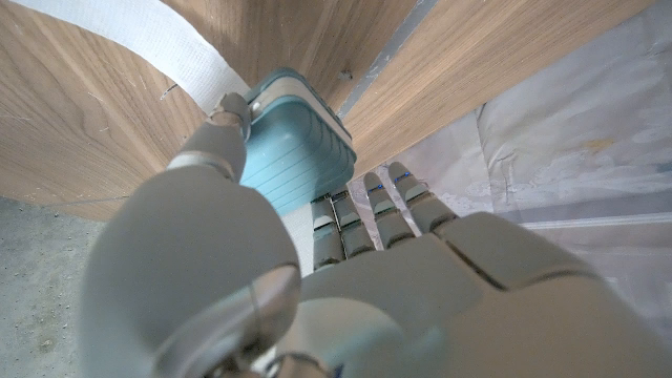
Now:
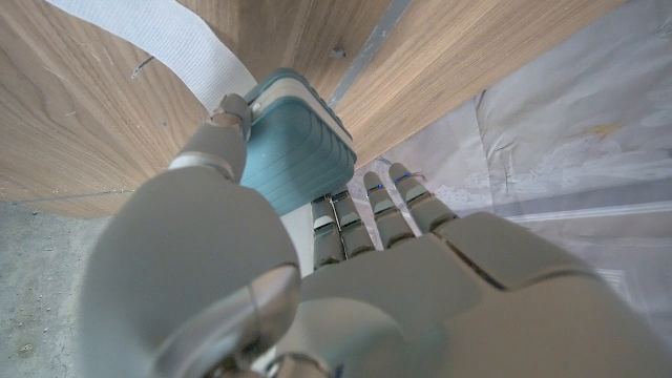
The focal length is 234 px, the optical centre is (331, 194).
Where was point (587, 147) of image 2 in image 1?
[582, 160]
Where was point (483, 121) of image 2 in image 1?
[484, 132]
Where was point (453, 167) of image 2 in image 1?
[455, 176]
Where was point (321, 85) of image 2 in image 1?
[329, 102]
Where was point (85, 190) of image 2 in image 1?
[106, 195]
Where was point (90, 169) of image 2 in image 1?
[114, 177]
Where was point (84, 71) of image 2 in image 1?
[120, 95]
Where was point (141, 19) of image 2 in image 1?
[174, 52]
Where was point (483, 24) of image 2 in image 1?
[480, 47]
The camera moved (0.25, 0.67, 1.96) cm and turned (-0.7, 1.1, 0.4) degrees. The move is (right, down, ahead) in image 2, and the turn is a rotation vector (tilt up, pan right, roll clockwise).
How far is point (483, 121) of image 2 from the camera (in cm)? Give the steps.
In image 1: (484, 132)
Lens distortion: small
With the camera's turn undone = (484, 132) rotated by (0.7, -1.1, -0.4) degrees = (478, 129)
Parallax in y = 129 − 121 = 8 px, too small to triangulate
Depth by eye ≈ 39.6 cm
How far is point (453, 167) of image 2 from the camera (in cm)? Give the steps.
In image 1: (455, 176)
Lens distortion: small
With the camera's turn undone = (455, 176) rotated by (0.7, -1.1, -0.4) degrees = (449, 172)
Parallax in y = 172 − 167 = 5 px, too small to triangulate
Depth by eye ≈ 45.0 cm
